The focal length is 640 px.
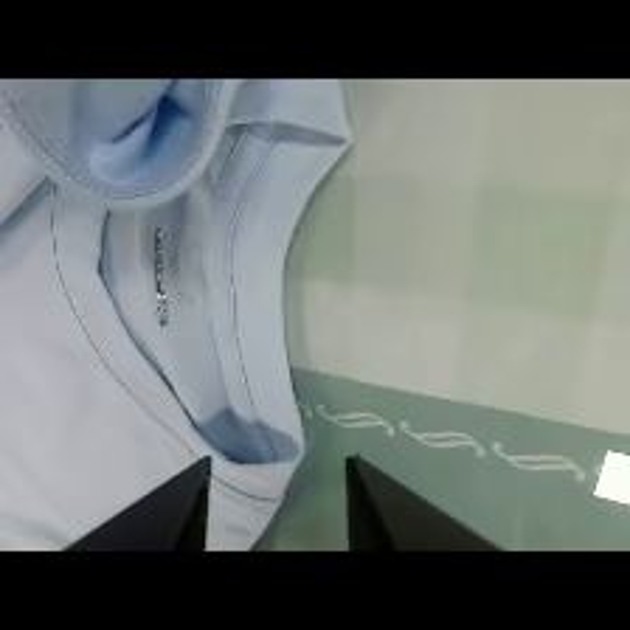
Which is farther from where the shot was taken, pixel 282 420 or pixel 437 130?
pixel 282 420

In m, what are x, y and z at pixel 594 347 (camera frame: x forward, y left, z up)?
(0.212, -0.105, 0.001)

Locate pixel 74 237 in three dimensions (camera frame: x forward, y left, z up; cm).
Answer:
(28.6, 8.8, 5.0)

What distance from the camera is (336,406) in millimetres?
271

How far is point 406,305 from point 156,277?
0.361 ft

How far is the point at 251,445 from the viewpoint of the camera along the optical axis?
30.0 cm

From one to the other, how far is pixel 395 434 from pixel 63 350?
16.9 cm

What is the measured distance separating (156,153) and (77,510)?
0.230 metres

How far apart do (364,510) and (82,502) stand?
240 millimetres

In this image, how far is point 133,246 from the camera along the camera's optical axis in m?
0.277

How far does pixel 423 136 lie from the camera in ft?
0.674

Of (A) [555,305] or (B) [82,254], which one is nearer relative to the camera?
(A) [555,305]

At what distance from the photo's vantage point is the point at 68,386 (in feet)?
1.091

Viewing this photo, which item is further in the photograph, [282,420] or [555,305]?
[282,420]

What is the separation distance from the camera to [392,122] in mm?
208

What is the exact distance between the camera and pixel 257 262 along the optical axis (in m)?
0.255

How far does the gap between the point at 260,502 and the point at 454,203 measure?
0.164 meters

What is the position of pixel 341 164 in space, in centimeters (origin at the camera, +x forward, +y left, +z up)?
(22.1, -2.3, 6.4)

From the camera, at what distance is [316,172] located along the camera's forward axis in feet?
0.743

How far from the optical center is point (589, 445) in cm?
22.8
